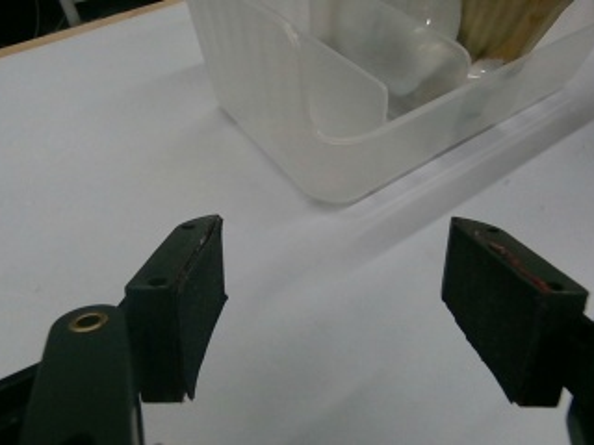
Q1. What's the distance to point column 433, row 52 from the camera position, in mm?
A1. 238

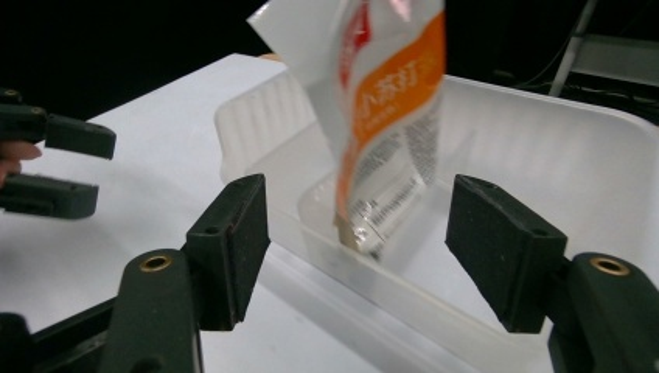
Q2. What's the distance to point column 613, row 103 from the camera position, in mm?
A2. 1568

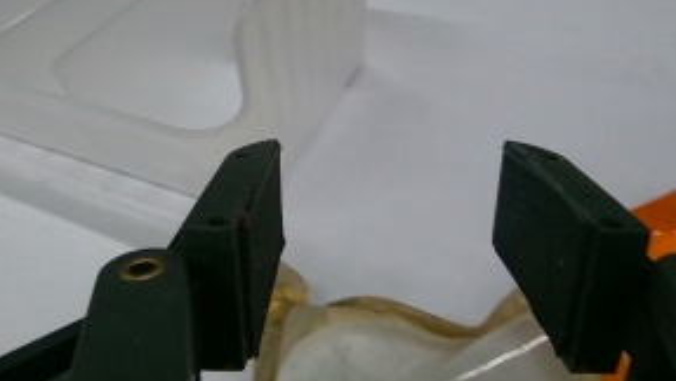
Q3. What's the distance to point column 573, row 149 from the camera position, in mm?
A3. 227

